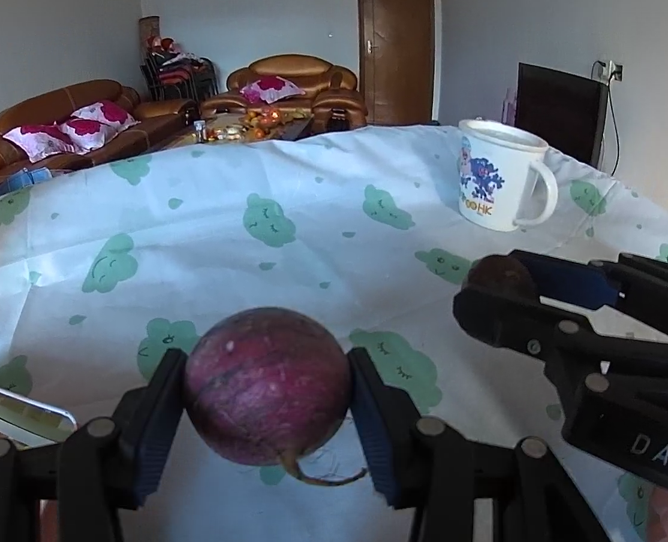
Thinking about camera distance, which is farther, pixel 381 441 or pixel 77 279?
pixel 77 279

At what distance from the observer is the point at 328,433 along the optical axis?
97 millimetres

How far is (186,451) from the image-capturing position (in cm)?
15.0

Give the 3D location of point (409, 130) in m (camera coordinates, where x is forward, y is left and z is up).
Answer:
(0.439, -0.102, 0.177)

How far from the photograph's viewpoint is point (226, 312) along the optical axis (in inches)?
9.27

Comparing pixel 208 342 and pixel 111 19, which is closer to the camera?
pixel 208 342

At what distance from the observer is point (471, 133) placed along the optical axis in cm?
32.3

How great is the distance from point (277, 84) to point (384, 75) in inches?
54.47

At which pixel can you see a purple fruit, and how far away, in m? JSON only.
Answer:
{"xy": [266, 387], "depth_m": 0.090}

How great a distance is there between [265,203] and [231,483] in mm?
261

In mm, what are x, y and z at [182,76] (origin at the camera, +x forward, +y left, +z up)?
(3223, 1511, 2061)

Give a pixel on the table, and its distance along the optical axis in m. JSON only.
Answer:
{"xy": [217, 238], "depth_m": 0.309}

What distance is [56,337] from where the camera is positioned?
195 mm

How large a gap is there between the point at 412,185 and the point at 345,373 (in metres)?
0.33

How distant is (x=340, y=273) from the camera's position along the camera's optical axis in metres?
0.28

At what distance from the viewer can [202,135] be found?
5.663 feet

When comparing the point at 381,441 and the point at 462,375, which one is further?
the point at 462,375

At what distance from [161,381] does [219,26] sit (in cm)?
448.5

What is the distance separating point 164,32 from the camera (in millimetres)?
3354
